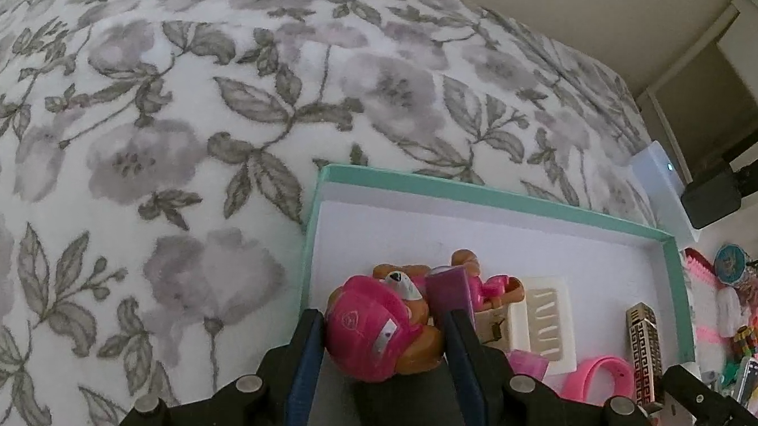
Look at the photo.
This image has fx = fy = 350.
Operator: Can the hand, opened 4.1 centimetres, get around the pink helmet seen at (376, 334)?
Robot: yes
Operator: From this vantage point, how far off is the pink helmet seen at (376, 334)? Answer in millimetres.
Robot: 99
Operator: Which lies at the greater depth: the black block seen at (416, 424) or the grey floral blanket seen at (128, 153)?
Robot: grey floral blanket
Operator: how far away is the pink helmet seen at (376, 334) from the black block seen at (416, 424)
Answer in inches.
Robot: 1.8
